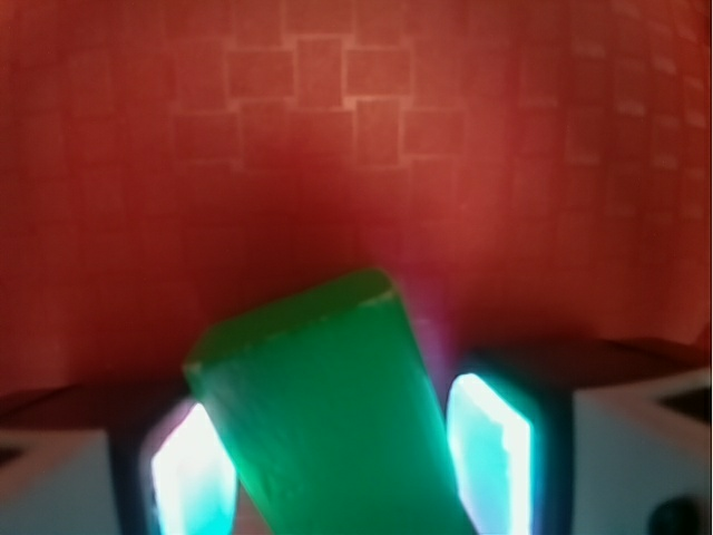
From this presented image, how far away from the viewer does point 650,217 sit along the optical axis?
7.0cm

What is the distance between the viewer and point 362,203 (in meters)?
0.067

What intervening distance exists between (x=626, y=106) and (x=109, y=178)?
0.320 feet

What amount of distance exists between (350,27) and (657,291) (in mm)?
82

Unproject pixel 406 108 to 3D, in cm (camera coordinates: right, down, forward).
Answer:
(1.2, -2.9, 6.3)

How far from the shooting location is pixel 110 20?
0.057 m

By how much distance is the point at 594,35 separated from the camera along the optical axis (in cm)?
6.2

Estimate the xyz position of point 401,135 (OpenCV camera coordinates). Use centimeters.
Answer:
(1.1, -2.4, 6.4)

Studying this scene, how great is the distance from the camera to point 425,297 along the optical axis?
71 mm

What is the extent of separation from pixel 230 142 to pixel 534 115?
0.055 meters

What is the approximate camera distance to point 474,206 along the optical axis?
68 millimetres

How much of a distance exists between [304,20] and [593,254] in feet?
0.229

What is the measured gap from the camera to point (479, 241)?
0.228 feet

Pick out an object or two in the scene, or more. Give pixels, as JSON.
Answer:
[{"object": "green block", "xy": [333, 412]}]

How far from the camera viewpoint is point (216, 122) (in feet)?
0.204
